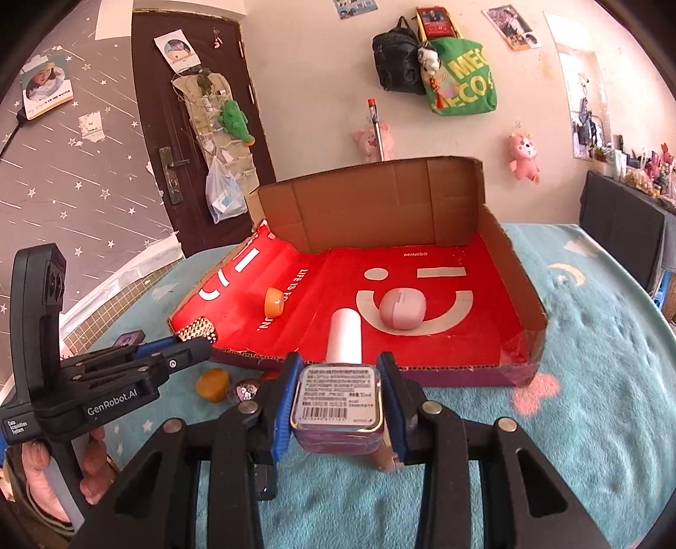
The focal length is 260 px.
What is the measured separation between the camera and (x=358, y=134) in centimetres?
114.2

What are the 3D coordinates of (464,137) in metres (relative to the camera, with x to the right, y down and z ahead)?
(0.613, -0.760, 0.981)

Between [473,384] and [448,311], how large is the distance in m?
0.099

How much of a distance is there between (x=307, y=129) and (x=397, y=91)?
552 mm

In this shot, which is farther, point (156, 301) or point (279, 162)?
point (279, 162)

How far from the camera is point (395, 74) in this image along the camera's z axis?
796 millimetres

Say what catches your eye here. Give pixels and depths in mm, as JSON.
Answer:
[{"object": "amber disc", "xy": [211, 382], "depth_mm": 220}, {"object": "white cap", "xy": [344, 338], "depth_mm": 124}, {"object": "box", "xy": [508, 274], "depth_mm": 209}]

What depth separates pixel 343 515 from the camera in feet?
0.392

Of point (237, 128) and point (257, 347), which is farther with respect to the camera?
point (237, 128)

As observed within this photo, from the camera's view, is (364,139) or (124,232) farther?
(364,139)

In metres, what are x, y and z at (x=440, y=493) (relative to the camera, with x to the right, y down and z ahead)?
(0.023, 0.045, 0.042)

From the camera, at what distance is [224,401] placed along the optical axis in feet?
0.710

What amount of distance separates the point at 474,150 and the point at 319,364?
1.339m

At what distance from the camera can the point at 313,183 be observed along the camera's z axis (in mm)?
373

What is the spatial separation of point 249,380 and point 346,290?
0.166 metres

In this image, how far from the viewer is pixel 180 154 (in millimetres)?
845

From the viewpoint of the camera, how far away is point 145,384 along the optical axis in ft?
0.332

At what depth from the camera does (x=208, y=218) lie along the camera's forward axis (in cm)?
105.3
